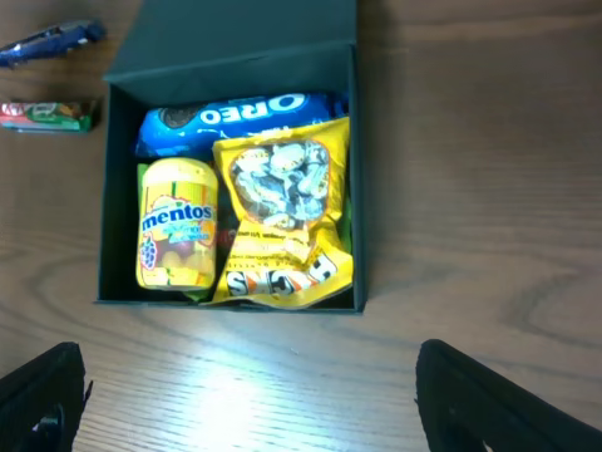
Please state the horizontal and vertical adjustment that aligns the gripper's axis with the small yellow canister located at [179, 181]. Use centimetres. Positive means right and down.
[-4.8, 2.2]

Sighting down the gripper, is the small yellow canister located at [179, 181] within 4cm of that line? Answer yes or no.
No.

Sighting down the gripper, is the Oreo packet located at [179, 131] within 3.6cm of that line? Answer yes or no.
No.

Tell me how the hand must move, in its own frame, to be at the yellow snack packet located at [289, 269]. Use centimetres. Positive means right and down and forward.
[3.0, 7.6, 17.5]

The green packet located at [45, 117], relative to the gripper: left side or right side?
left

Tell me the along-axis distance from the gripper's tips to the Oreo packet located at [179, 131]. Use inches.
10.8

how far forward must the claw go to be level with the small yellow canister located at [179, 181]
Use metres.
0.206

